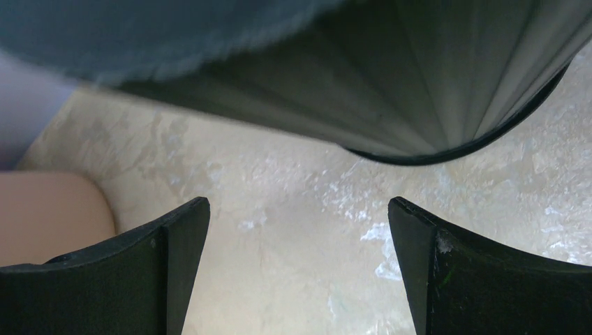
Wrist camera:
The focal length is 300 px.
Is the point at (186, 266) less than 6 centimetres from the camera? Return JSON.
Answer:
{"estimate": false}
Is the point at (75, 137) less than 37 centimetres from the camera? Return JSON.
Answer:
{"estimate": false}
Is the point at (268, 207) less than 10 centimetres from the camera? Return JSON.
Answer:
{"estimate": false}
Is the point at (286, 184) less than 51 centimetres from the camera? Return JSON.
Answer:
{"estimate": true}
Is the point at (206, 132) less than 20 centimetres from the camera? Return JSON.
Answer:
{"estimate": false}
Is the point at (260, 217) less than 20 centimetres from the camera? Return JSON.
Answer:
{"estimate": false}
